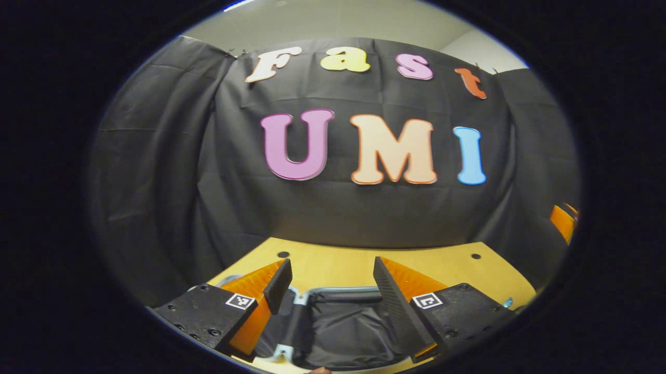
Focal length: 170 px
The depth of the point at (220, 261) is 75.5 cm.
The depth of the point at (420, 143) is 57.6 cm.
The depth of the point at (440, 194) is 59.9 cm.
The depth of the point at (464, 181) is 57.4 cm.
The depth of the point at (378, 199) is 63.8 cm.
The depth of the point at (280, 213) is 70.6 cm.
